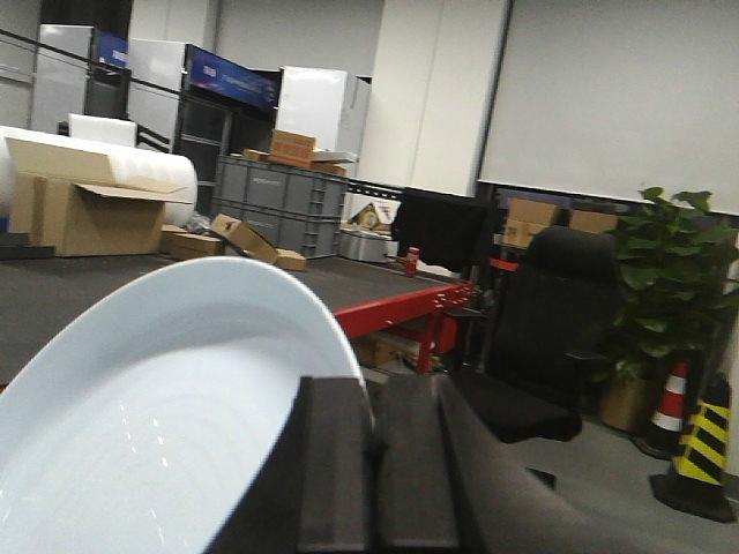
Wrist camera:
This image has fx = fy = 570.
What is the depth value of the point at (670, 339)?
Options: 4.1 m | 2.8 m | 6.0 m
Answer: 2.8 m
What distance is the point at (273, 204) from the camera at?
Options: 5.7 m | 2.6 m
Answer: 2.6 m
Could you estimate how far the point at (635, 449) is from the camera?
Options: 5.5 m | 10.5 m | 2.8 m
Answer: 2.8 m
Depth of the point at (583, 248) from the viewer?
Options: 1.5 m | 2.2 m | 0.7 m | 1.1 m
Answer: 2.2 m
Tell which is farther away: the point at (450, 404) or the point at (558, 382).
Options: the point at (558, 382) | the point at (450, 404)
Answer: the point at (558, 382)
